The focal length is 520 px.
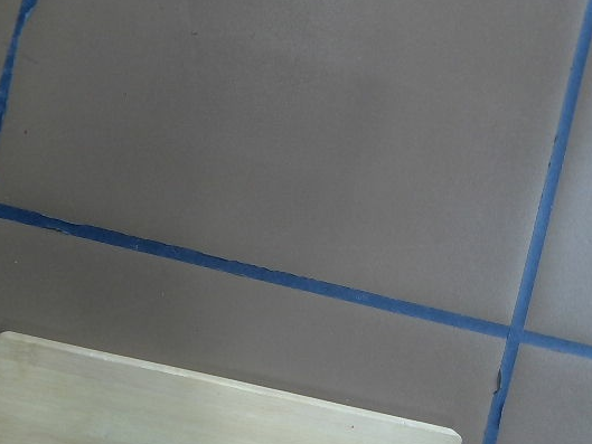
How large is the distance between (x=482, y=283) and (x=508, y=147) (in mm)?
106

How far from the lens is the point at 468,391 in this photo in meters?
0.39

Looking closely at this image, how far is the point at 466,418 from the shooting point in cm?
39.1

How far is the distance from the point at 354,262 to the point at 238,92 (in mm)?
150

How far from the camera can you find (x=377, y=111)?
0.39 metres

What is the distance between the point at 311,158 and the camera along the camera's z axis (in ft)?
1.25

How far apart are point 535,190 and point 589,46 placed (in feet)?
0.40

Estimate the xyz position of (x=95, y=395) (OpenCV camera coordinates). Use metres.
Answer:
(-0.136, 0.118, 0.342)

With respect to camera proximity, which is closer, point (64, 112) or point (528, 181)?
point (64, 112)

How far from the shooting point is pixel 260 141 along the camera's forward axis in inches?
14.88

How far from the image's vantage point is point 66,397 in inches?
13.37

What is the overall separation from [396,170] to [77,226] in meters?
0.23

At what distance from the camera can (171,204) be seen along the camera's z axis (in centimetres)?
36.8

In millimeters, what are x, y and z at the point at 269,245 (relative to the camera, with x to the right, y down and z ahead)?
(-20, 17, 376)

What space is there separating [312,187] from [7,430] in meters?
0.27

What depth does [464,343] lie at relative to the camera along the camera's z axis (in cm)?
39.3

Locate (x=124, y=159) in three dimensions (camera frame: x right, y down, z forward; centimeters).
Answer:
(-12.2, -4.5, 36.5)

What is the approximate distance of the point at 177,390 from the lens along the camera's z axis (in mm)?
351

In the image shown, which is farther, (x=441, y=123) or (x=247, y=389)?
(x=441, y=123)

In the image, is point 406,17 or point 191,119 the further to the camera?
point 406,17

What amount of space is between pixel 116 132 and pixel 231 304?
148mm
